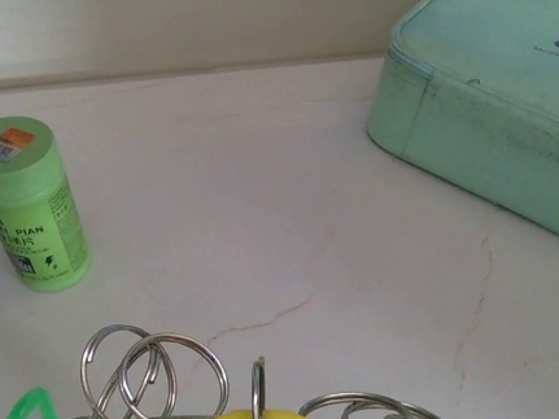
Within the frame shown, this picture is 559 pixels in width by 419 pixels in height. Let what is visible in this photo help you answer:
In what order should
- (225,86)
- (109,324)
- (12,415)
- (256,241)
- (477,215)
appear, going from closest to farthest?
(12,415), (109,324), (256,241), (477,215), (225,86)

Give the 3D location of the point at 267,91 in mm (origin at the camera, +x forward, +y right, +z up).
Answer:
(506, -12, 114)

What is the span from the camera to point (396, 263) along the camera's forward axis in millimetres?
373

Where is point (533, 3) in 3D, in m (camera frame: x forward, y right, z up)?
(0.476, 0.225, 0.182)

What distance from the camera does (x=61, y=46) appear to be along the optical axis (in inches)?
19.49

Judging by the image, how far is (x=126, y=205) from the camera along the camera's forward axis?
0.39 metres

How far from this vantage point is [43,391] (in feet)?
0.93

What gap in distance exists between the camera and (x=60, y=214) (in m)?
0.29

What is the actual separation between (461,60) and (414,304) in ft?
0.62

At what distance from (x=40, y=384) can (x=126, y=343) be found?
54 mm

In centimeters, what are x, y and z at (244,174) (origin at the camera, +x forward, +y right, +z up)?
(42.4, -2.9, 2.8)

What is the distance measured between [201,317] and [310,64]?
0.35 metres

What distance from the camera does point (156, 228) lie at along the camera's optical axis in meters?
0.37

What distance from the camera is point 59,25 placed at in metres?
0.48

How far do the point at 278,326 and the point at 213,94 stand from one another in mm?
259

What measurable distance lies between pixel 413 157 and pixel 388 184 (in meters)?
0.03

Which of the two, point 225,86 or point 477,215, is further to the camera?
point 225,86

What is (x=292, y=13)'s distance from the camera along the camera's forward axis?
21.40 inches

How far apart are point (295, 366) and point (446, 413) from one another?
9.4 cm

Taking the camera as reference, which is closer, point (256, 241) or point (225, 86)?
point (256, 241)

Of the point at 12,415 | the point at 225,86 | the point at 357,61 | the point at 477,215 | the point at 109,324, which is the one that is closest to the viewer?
the point at 12,415

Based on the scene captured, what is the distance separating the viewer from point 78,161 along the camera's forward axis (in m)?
0.42

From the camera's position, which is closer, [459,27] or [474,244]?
[474,244]
